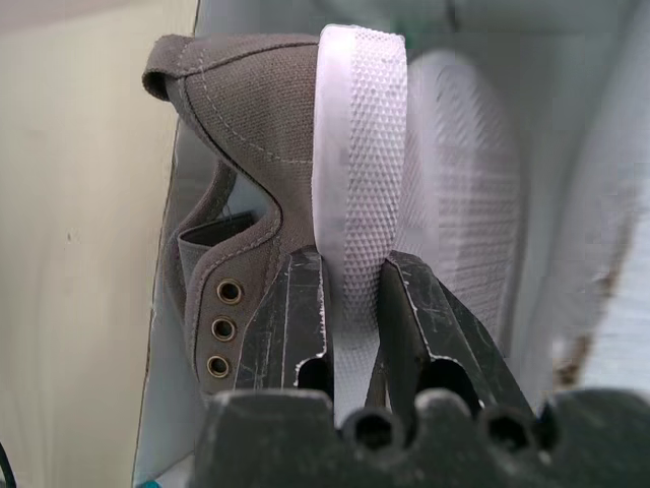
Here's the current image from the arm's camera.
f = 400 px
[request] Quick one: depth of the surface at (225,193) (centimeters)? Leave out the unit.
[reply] 15
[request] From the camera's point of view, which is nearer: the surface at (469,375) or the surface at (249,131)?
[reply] surface at (469,375)
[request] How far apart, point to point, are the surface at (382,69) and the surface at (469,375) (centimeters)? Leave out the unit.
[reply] 6
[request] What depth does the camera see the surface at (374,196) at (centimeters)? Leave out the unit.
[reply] 9
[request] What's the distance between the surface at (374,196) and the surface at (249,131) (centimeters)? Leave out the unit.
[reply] 4
